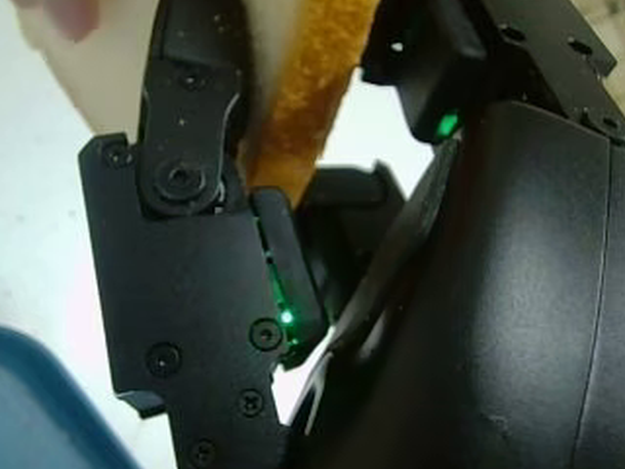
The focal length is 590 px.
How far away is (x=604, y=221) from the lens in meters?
0.071

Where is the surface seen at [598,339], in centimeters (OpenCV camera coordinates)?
(3.1, 1.1, 6.4)

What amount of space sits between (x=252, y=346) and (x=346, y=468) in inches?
0.77

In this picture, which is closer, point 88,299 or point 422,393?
point 422,393

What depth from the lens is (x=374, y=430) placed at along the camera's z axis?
0.198ft

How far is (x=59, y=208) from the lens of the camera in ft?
0.791

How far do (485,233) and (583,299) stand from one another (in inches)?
0.51

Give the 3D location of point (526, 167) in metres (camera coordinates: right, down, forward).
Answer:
(0.026, -0.008, 0.072)

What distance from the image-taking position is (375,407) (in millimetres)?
62

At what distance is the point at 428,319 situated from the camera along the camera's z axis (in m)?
0.063

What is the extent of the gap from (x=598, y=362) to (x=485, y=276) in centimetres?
1.5

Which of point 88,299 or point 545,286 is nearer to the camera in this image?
point 545,286

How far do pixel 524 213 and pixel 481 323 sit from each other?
15 millimetres

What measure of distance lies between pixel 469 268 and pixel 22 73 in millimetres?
237

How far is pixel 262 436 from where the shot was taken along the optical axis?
69mm

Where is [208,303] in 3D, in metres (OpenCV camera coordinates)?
(-0.013, 0.009, 0.074)

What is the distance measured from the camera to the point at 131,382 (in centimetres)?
7.0

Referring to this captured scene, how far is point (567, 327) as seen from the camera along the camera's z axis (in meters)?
0.064

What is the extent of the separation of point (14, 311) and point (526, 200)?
204 mm

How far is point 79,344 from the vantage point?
233 mm
